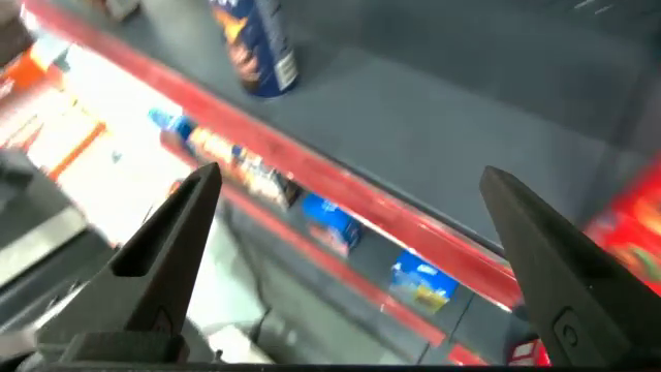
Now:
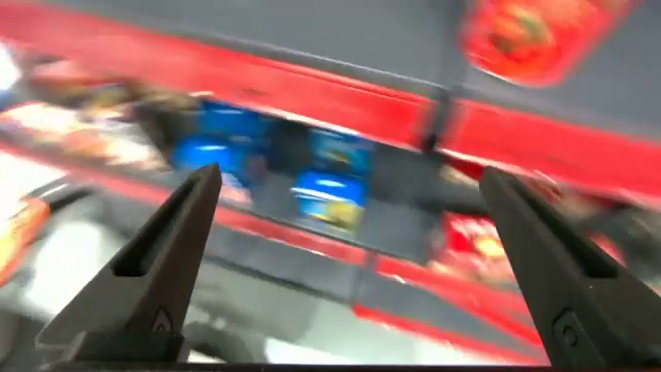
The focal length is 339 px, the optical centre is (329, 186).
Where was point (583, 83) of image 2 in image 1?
out of view
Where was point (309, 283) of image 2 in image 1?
[380, 331]
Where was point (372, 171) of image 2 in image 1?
hidden
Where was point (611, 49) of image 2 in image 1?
out of view
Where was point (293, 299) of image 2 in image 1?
[362, 340]
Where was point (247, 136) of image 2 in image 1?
hidden
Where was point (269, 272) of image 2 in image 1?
[346, 308]
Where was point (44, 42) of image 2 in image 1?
[241, 141]
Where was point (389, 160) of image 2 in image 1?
hidden
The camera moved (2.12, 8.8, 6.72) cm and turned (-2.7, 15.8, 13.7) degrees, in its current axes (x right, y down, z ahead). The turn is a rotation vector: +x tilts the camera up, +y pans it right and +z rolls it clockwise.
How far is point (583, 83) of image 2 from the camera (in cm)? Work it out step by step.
Same point in image 1: out of view, so can't triangulate
Estimated depth ≈ 22.0 cm
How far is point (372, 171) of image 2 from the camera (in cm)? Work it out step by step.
Same point in image 1: hidden, so can't triangulate
Estimated depth ≈ 64.4 cm
